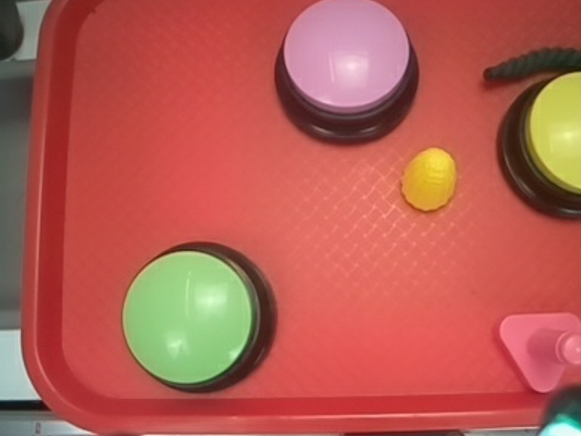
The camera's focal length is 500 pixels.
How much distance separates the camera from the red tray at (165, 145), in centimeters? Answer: Close to 29.3 centimeters.
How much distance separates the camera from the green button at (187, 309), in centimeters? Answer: Close to 25.1 centimeters.
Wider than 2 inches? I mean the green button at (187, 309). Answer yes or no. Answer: Yes.
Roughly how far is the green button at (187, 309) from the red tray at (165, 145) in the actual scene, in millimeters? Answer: It comes to 109 millimeters.
